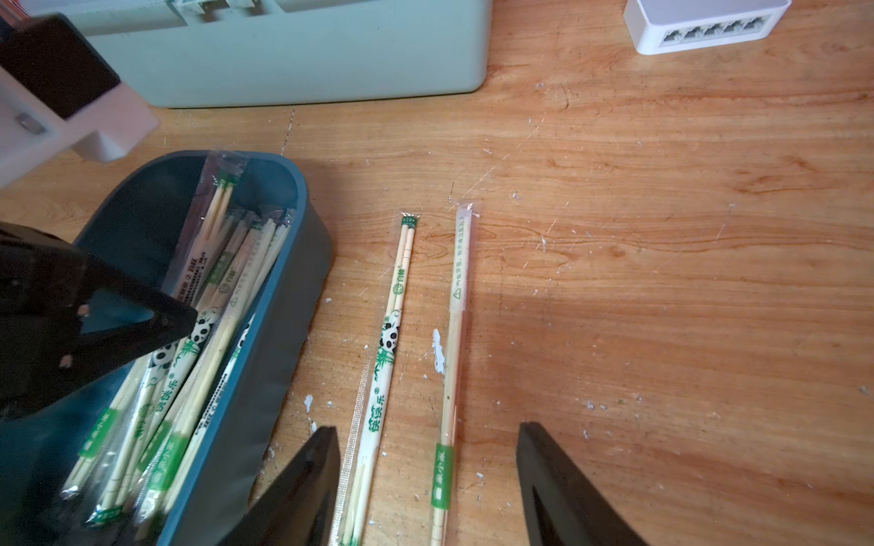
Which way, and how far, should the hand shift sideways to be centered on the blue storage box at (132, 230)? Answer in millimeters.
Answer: Left 229 millimeters
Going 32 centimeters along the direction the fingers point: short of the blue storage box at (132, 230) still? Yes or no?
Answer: No
